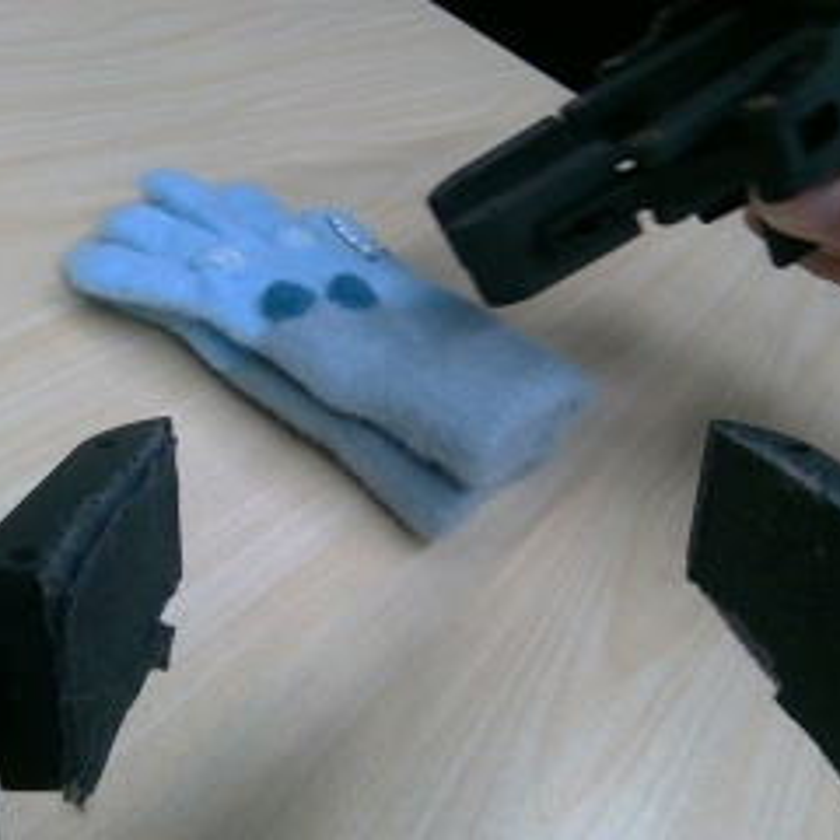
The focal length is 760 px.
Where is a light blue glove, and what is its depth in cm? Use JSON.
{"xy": [330, 358], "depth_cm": 17.7}
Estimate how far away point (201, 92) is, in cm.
29.6
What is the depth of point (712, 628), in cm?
19.4
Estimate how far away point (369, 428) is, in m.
0.177
